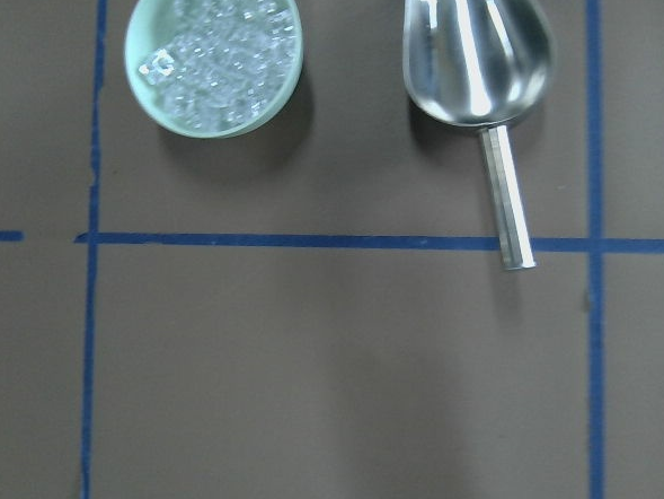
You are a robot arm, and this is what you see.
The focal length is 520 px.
(1) From the camera, how far is the spot at (191, 301)? Measure in m.
Solution: 0.430 m
(2) what is distance of the spot at (135, 297) to the camera
Measure in m.
Solution: 0.442 m
(3) Determine whether the spot at (403, 148) is positioned at a distance of less than 0.7 m from the camera. True or false?
Solution: true
(4) Estimate the camera's range to the spot at (637, 309). Measure in m.
Solution: 0.356 m
(5) Is the spot at (449, 43) in excess of 0.79 m from the lens? True or false?
Solution: false
(6) Checking: how far is the spot at (322, 279) from my camera right now? Measure in m.
Solution: 0.406 m
